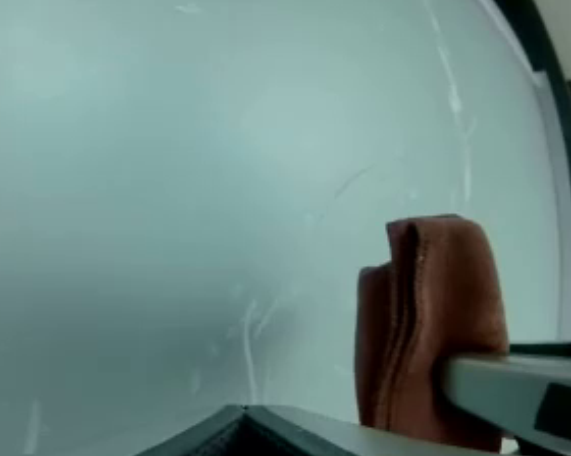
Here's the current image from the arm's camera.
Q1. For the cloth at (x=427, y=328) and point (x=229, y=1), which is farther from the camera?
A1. point (x=229, y=1)

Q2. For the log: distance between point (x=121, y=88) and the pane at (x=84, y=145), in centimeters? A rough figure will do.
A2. 4

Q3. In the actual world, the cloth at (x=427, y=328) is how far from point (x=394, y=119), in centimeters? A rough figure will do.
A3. 25

